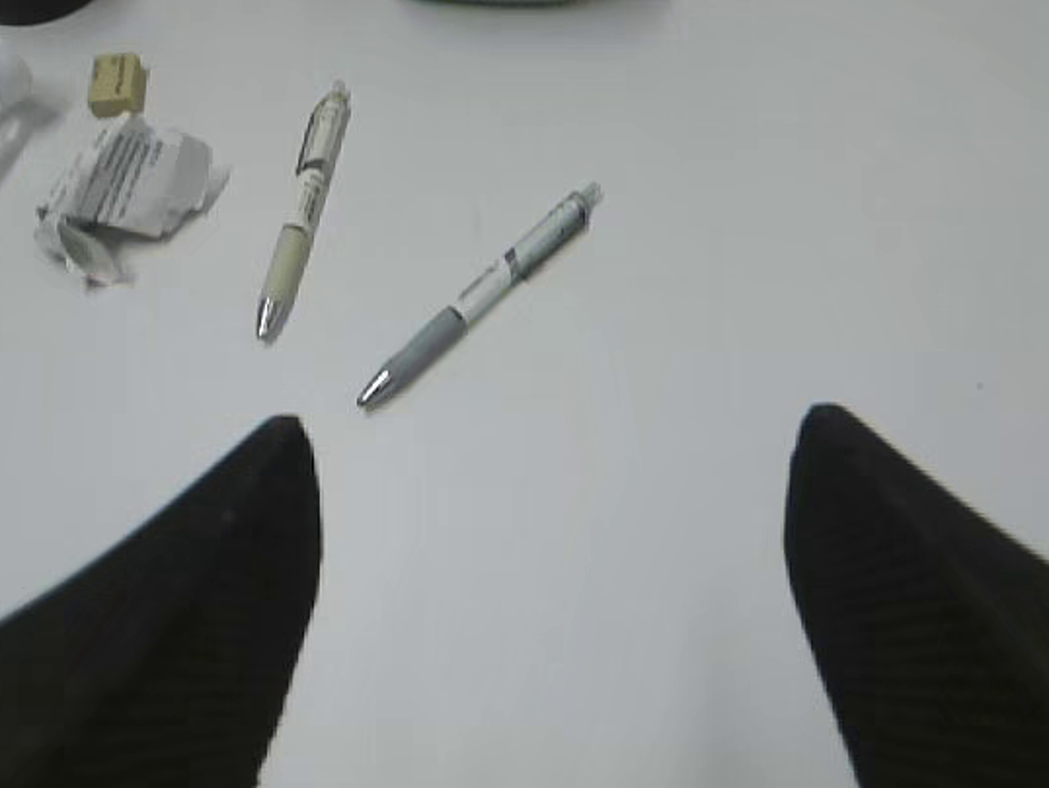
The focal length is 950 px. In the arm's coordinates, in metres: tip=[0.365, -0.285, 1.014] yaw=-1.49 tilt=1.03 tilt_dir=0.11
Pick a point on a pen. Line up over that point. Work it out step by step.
Pen: pixel (566, 221)
Going straight down, the gripper lands at: (582, 767)
Offset right in the image ≈ -0.002 m
Offset up in the image ≈ 0.214 m
Image right, in the arm's axes = (cos(yaw), sin(yaw)) = (cos(-1.49), sin(-1.49)) = (0.081, -0.997)
Image up, in the arm's axes = (-sin(yaw), cos(yaw)) = (0.997, 0.081)
Move = offset right · image right + offset up · image up = -0.002 · (0.081, -0.997) + 0.214 · (0.997, 0.081) = (0.213, 0.019) m
Target = tip + move = (0.365, -0.285) + (0.213, 0.019) = (0.578, -0.266) m
Length of the move = √(0.213² + 0.019²) = 0.214 m
Lined up to begin with (within 0.02 m)? 0.214 ≥ 0.02, so no
